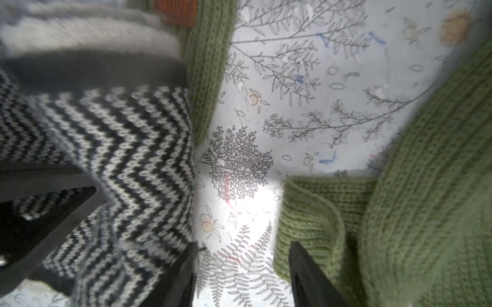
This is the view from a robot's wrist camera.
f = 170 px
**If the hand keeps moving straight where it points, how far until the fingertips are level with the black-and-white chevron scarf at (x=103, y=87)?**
~17 mm

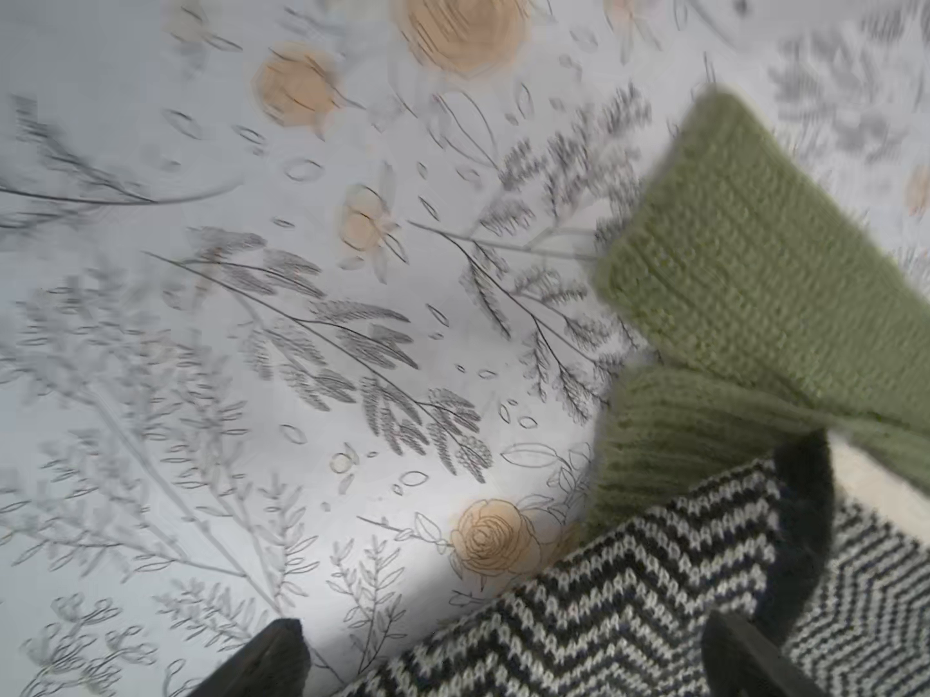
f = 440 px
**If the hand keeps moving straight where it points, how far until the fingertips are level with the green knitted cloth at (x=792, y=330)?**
~92 mm

